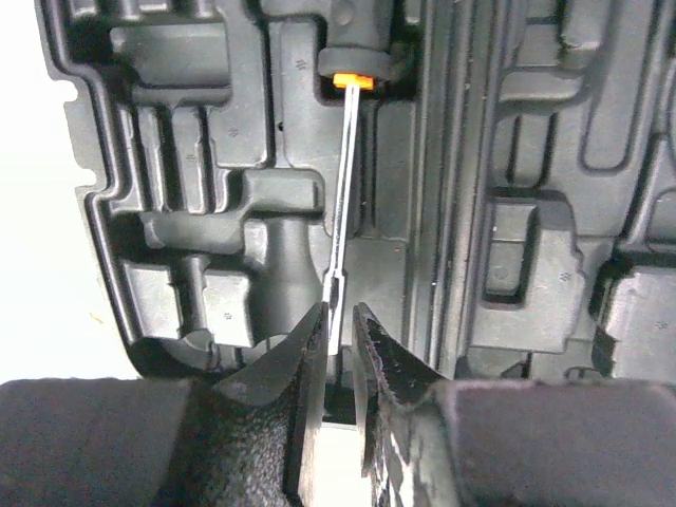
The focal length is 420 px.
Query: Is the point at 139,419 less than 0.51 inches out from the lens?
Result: Nope.
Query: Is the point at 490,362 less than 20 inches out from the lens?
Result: Yep.
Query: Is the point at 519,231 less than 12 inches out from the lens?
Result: Yep.
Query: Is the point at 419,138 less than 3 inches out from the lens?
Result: Nope.
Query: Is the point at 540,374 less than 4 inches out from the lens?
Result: Nope.
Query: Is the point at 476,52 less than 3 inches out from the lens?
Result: Nope.
